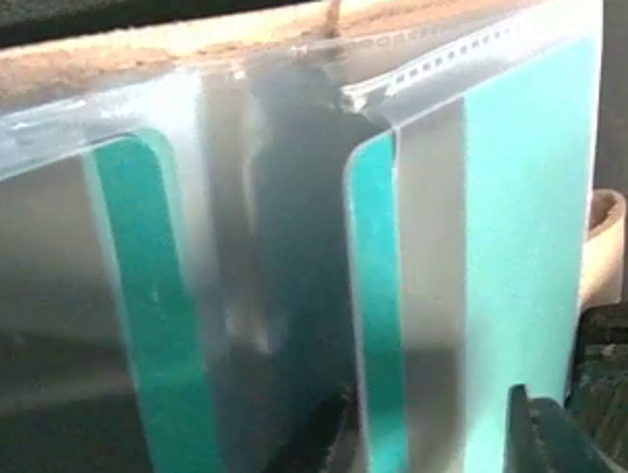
<question>Depth estimate for the spot at column 608, row 110, please.</question>
<answer>Approximately 14.4 cm.</answer>
<question>Range to the spot at column 108, row 463?</question>
<answer>Roughly 9.1 cm.</answer>
<question>Compute the depth difference, the spot at column 579, row 364 minus the spot at column 52, row 210.</question>
<answer>Looks like 5.2 cm.</answer>
